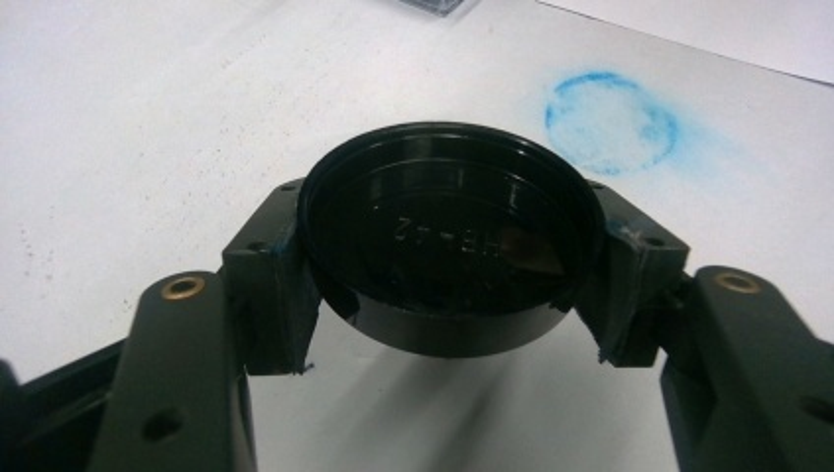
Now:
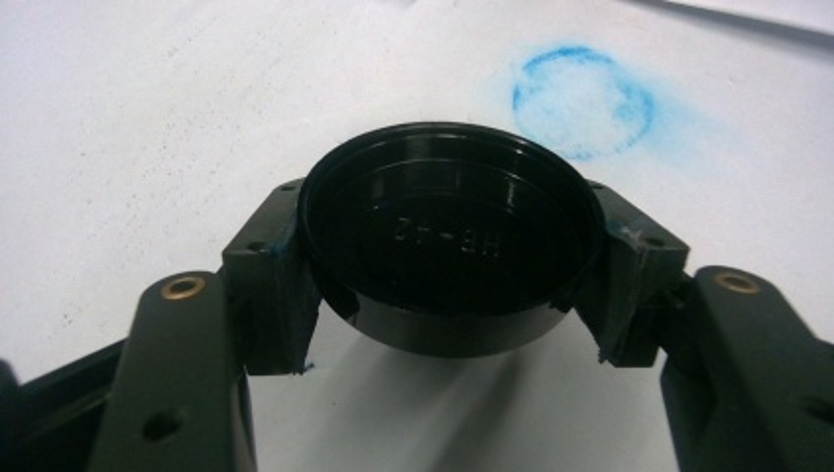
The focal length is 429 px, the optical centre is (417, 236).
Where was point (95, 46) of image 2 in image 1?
[152, 57]
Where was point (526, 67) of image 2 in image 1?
[557, 89]
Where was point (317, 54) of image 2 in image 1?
[362, 70]
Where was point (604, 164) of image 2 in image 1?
[631, 179]
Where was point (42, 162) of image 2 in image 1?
[103, 160]
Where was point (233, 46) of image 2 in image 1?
[282, 61]
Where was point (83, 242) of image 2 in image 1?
[142, 235]
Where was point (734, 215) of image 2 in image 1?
[753, 229]
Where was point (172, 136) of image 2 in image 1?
[225, 141]
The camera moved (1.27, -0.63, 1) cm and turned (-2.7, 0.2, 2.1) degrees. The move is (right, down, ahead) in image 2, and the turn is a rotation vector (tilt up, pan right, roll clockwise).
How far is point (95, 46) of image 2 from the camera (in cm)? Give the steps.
Same point in image 1: (152, 57)
Lens distortion: small
With the camera's turn undone = (152, 57) rotated by (2.7, -0.2, -2.1) degrees = (138, 43)
Shift in x = 138 - 95 = 43 px
Pixels from centre = 138 - 417 = -279 px
Depth = (focal length * move right - pixels from centre * move ahead) / shift = (429 * 1.27 - (-279) * 1) / 43 = (544.83 - (-279)) / 43 = 823.83 / 43 = 19.2 cm
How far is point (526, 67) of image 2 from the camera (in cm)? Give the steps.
Same point in image 1: (557, 89)
Lens distortion: small
With the camera's turn undone = (557, 89) rotated by (2.7, -0.2, -2.1) degrees = (552, 61)
Shift in x = 552 - 526 = 26 px
Pixels from centre = 552 - 417 = 135 px
Depth = (focal length * move right - pixels from centre * move ahead) / shift = (429 * 1.27 - 135 * 1) / 26 = (544.83 - 135) / 26 = 409.83 / 26 = 15.8 cm
